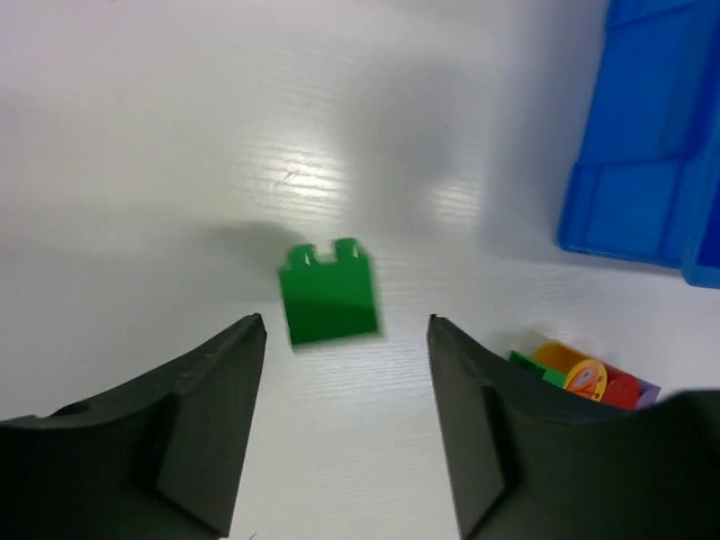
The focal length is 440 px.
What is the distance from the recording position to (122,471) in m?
0.062

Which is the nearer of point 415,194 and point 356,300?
point 356,300

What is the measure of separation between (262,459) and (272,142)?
0.531 feet

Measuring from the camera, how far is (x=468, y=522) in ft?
0.302

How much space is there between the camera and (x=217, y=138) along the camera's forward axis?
0.193 meters

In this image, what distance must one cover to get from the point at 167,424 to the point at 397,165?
0.181 metres

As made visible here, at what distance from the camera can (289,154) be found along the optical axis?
0.679 feet

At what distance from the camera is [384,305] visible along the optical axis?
24.3 centimetres

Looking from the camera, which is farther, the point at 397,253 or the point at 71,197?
the point at 397,253

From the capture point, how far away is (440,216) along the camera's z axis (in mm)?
245

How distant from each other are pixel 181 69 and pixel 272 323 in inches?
4.74

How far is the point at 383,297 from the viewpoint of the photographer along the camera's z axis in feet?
0.792

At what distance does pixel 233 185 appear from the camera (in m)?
0.200

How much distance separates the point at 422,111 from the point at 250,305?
132 mm

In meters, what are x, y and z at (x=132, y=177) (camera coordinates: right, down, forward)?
(-0.097, -0.039, 0.183)

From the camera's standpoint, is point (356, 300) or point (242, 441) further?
point (356, 300)

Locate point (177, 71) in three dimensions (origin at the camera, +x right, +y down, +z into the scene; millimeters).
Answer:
(-78, -83, 182)

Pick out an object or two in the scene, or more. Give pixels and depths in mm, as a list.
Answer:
- loose green brick (329,294): 142 mm
- worktop (170,135): 186 mm
